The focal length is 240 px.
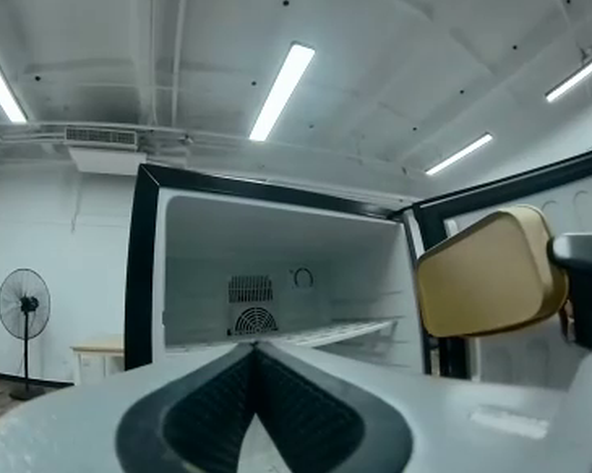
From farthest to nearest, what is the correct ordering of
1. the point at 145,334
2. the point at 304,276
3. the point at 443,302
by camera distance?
1. the point at 304,276
2. the point at 443,302
3. the point at 145,334

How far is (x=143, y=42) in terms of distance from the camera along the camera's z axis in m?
1.572

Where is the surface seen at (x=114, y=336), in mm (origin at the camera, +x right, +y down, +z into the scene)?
(-2075, 1223, 2266)

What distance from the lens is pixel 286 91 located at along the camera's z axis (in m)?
1.953

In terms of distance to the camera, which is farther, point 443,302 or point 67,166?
point 67,166

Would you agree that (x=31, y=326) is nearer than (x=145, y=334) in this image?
No

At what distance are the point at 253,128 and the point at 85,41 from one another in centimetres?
197.0

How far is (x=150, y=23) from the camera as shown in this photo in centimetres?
143.1

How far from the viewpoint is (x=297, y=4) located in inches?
71.69

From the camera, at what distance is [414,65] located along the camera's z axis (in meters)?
2.769

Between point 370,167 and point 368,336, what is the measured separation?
485.2 centimetres

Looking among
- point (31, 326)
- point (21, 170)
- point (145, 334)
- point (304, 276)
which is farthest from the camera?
point (21, 170)

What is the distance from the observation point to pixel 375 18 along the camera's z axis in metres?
2.084

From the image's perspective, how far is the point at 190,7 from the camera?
157.6cm

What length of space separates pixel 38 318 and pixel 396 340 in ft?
10.984

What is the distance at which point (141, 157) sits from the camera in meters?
2.461

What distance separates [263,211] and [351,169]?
4.606 meters

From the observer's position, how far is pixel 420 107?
357.6 cm

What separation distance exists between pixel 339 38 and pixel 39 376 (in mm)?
5387

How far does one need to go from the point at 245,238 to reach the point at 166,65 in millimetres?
2859

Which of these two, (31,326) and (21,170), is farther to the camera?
(21,170)

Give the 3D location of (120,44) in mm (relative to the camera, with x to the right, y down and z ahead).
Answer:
(-1617, -1914, 1599)

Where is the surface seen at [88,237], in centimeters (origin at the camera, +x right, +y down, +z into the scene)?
(-267.7, 3.3, 247.6)
